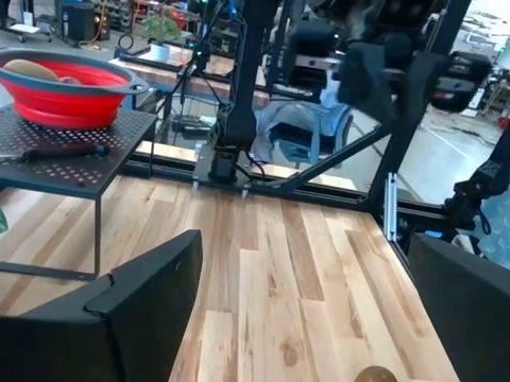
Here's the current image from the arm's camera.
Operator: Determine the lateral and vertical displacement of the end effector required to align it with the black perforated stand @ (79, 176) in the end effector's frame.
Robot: Move 25.0 centimetres to the left and 6.6 centimetres down.
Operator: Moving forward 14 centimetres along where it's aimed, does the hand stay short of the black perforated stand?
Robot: yes
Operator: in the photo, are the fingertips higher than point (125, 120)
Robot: No.
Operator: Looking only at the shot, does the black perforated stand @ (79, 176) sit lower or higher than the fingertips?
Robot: In the shot, the black perforated stand @ (79, 176) appears higher than the fingertips.
